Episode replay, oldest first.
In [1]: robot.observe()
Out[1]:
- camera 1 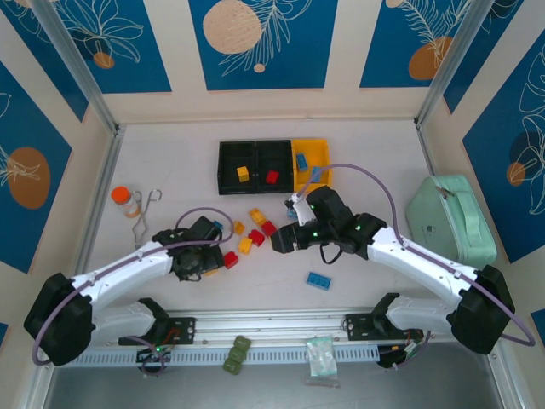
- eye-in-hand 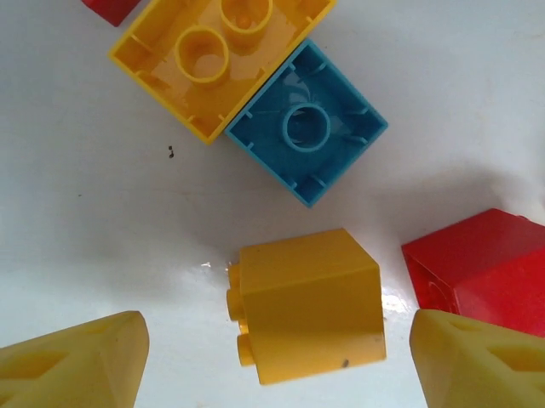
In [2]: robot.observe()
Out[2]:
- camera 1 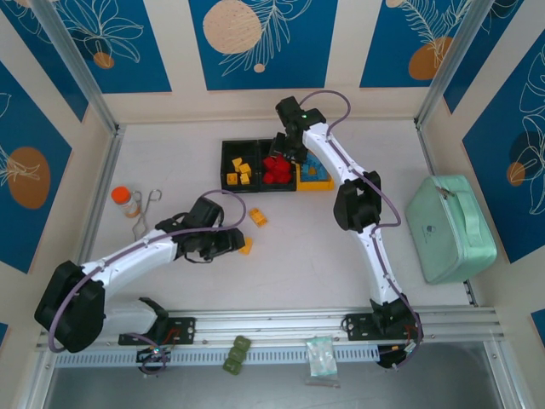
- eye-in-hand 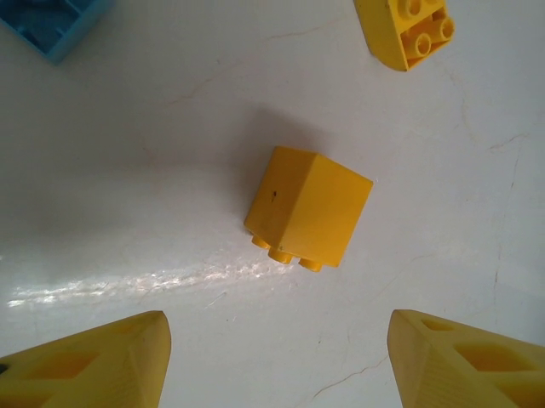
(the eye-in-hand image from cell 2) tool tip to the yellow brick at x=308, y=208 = 4.6 cm
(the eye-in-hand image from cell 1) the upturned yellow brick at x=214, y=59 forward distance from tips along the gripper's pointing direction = 4.1 cm
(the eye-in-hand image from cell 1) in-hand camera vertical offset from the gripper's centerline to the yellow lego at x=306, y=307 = 0.7 cm up
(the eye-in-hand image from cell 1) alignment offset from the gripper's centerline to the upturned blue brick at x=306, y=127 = 0.8 cm right, 4.9 cm up
